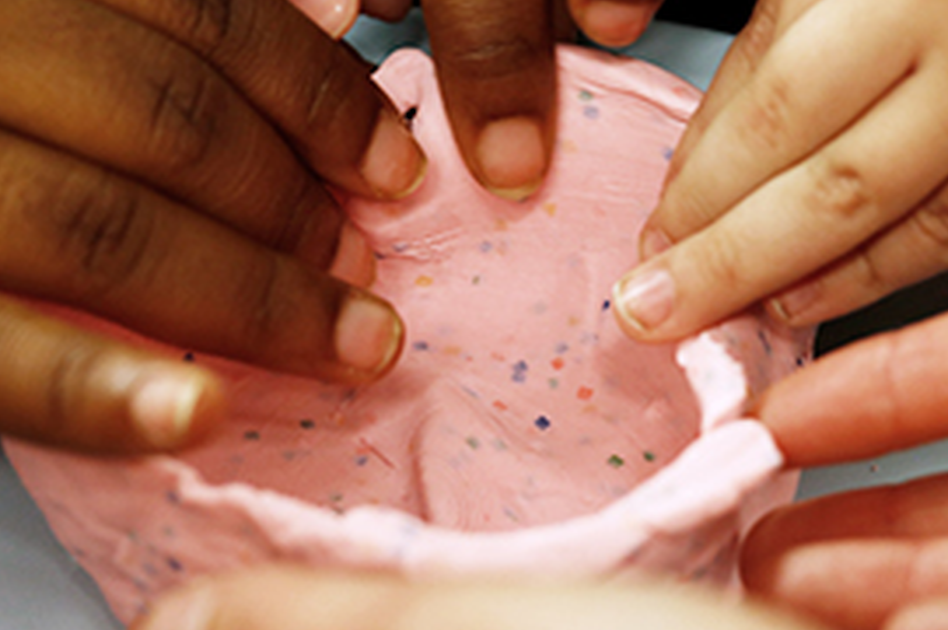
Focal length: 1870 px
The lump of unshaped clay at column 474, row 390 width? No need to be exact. The lump of unshaped clay at column 474, row 390 has a width of 11 cm.
